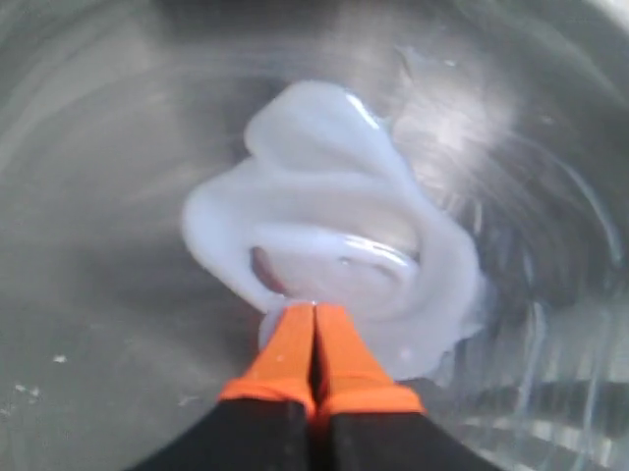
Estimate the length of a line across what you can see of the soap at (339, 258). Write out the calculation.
Actual size ≈ 7.9 cm
Opposite edges: (245, 135), (430, 376)
Size in the image = √((430 - 245)² + (376 - 135)²) = 304 px
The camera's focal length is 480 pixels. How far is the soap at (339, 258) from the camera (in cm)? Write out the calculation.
Distance from the camera = focal length × actual size / size in the image = 480 × 7.9 / 304 = 12.5 cm
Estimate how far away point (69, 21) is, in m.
0.098
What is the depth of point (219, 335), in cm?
12.2
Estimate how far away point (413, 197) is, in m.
0.118
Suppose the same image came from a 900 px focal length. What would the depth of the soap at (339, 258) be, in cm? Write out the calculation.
Distance from the camera = focal length × actual size / size in the image = 900 × 7.9 / 304 = 23.4 cm
